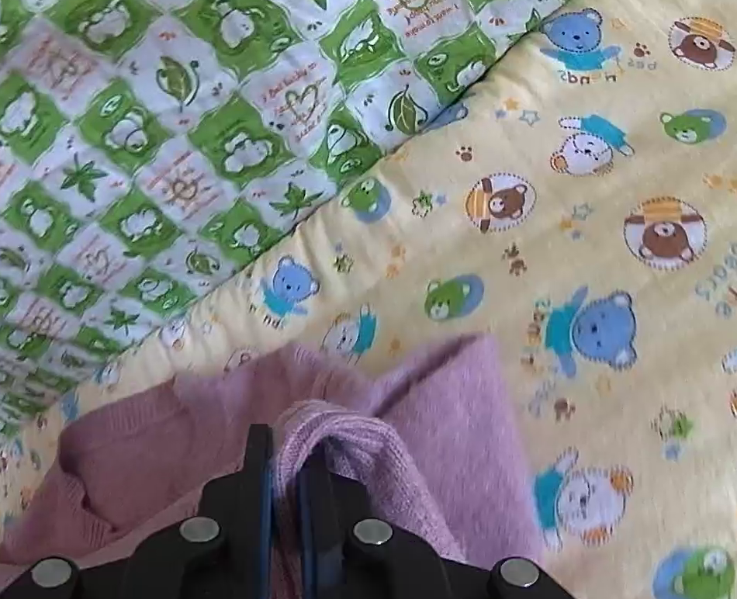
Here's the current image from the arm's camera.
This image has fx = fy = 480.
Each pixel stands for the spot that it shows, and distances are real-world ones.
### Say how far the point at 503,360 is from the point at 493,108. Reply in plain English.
Straight line: 11.4cm.

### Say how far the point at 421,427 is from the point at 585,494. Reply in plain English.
Straight line: 6.1cm.

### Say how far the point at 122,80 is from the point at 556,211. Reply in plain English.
Straight line: 19.9cm.

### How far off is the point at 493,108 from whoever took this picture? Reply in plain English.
It's 20.4cm away.

